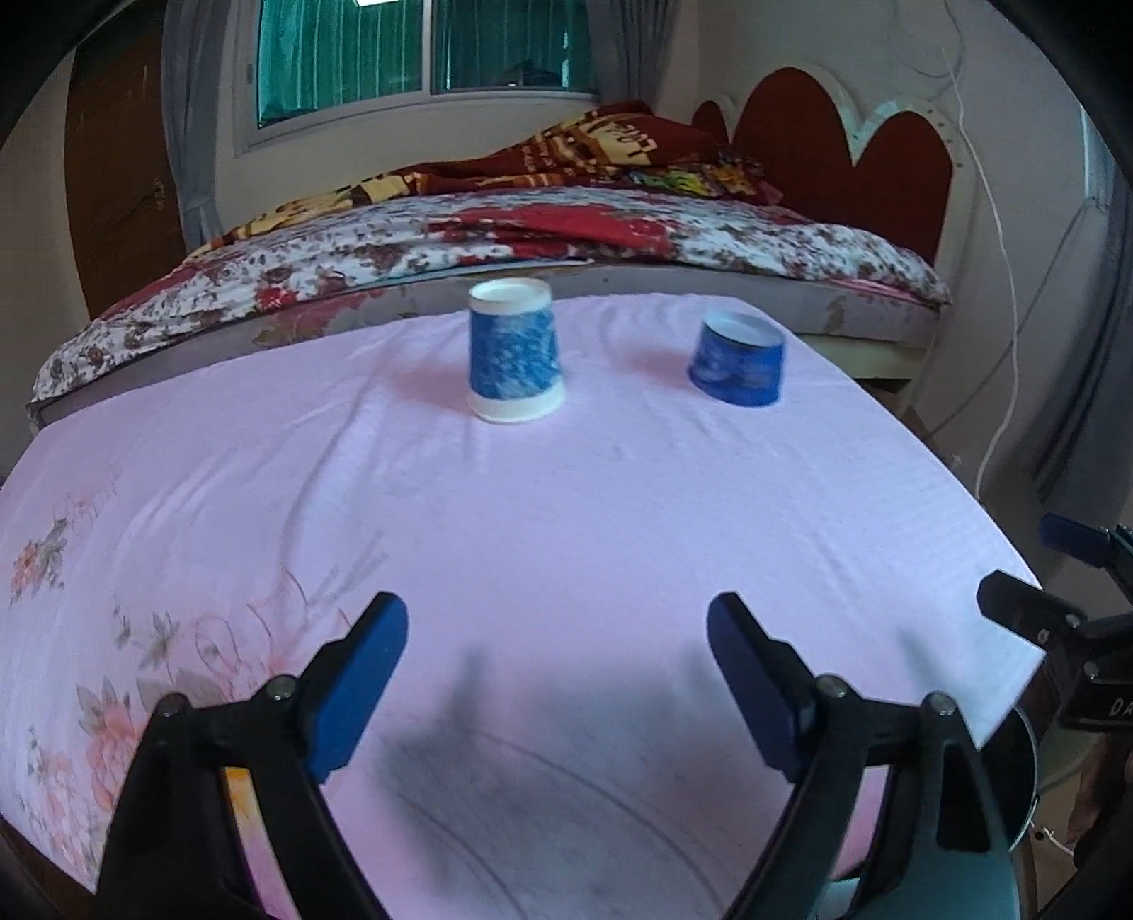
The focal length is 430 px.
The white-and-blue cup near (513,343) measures 2.3 in across.
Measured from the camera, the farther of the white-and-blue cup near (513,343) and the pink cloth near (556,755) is the white-and-blue cup.
